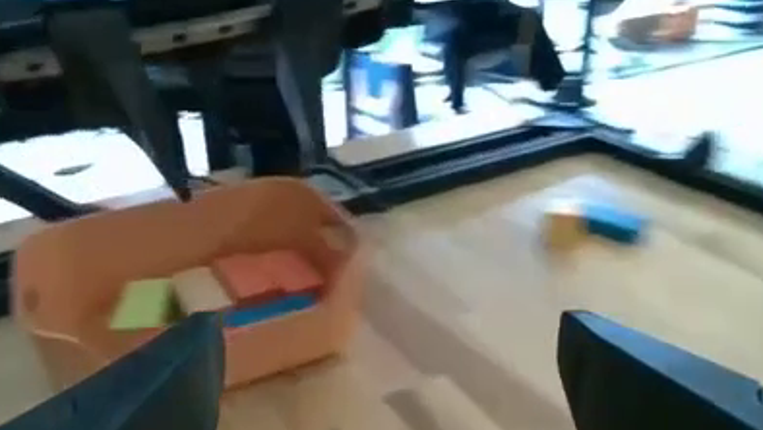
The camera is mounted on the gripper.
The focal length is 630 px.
Operator: Left or right: which way must the jaws travel to line up with the orange block at [295, 276]?
Robot: Left.
Operator: Fingertips to the longer yellow-green block at [144, 307]: how far? (in centimeters)
Robot: 34.6 centimetres.
Operator: The orange bin at [105, 248]: still ahead of the fingertips after they advance 50 centimetres in the direction they face? Yes or no?
Robot: No.
Operator: In the approach direction, what's the distance between the fingertips and the orange block at [295, 276]? (in centimeters)
Robot: 31.2 centimetres.
